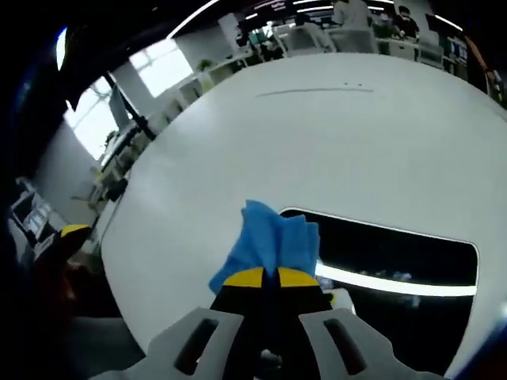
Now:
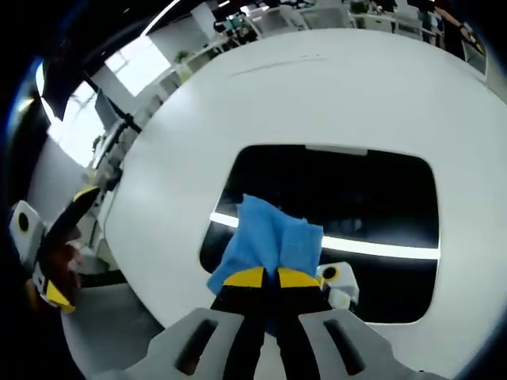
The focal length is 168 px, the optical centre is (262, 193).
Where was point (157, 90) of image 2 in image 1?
[176, 95]
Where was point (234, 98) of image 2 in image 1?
[264, 125]
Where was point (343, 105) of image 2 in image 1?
[400, 162]
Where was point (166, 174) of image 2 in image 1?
[173, 210]
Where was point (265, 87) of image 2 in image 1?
[303, 117]
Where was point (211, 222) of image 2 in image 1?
hidden
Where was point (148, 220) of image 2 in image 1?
[148, 263]
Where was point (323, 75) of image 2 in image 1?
[371, 113]
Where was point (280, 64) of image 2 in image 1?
[317, 89]
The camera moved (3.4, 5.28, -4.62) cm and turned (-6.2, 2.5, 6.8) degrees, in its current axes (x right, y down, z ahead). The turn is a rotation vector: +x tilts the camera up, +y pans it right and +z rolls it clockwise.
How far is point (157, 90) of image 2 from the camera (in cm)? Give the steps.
Match in image 1: (176, 95)
Lens distortion: too large to triangulate
Depth by eye: about 333.4 cm
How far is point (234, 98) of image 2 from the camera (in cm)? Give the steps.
Match in image 1: (264, 125)
Lens distortion: too large to triangulate
Depth by eye: about 30.8 cm
